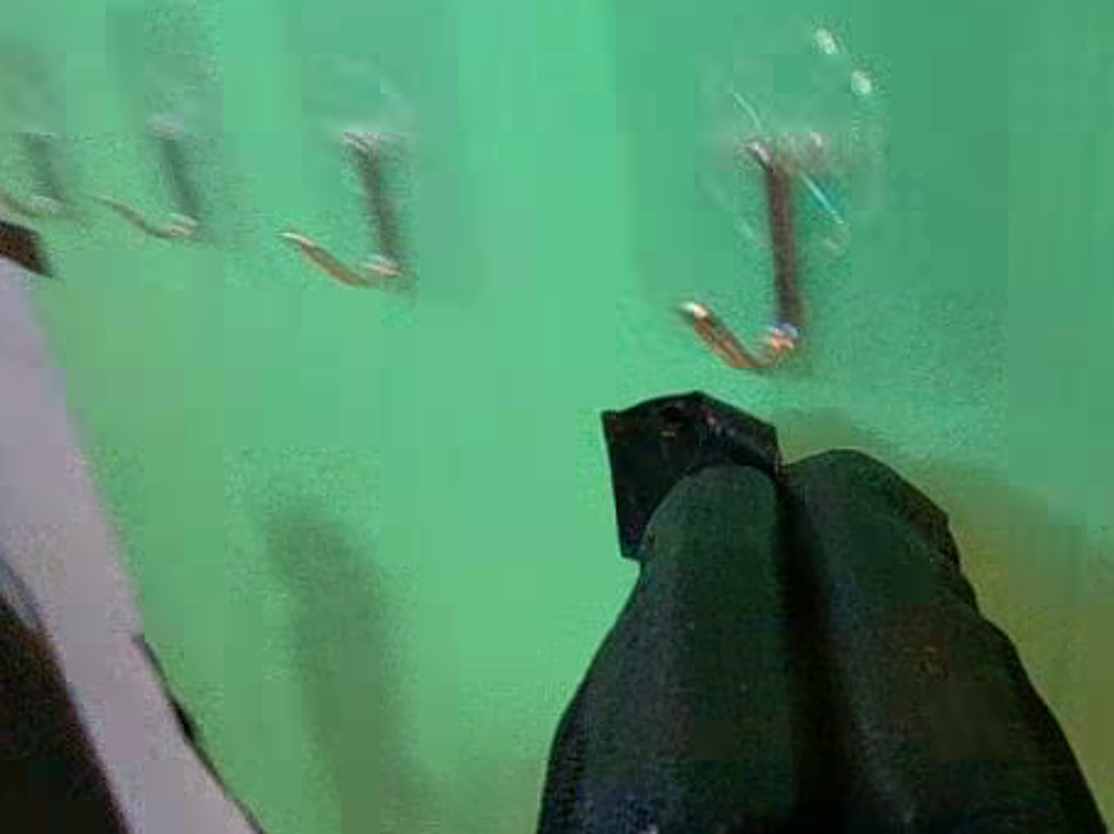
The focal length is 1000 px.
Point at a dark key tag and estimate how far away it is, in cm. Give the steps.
Location: (676, 452)
Opposite edges: (612, 484), (778, 451)
Size in the image = sqrt((778 - 612)^2 + (484 - 451)^2) = 169 px
Real size: about 2.0 cm
Depth = focal length * real size / size in the image = 1000 * 2.0 / 169 = 11.8 cm
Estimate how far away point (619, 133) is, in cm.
12.2
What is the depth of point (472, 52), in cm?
13.7
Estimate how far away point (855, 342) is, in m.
0.107
